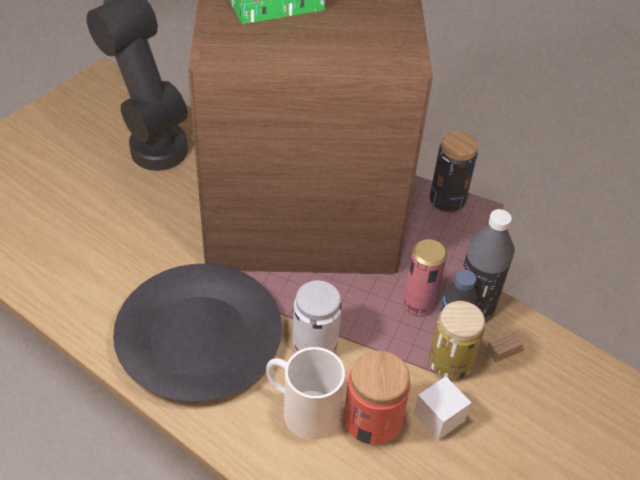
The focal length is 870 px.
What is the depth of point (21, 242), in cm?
146.6
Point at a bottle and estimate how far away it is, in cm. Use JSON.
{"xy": [490, 261], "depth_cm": 127.9}
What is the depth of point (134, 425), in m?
2.118
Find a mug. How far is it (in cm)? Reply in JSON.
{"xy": [310, 380], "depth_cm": 127.5}
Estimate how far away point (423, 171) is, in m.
2.748
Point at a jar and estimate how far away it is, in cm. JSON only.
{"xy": [456, 340], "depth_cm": 124.6}
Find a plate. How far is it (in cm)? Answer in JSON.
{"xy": [197, 332], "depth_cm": 135.3}
